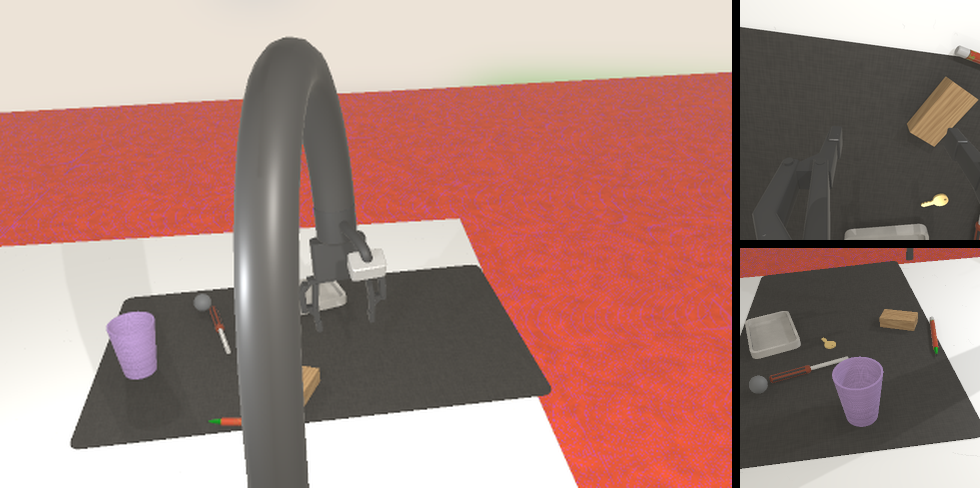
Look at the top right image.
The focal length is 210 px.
gripper-frame in-plane fingertip move to the screwdriver - 17.3cm right, 24.8cm down
claw alignment to the key - 9.8cm right, 19.8cm down
fingertips to the screwdriver along approach axis - 10.4cm
fingertip-to-block distance - 12.9cm
fingertip plane to the key - 11.7cm
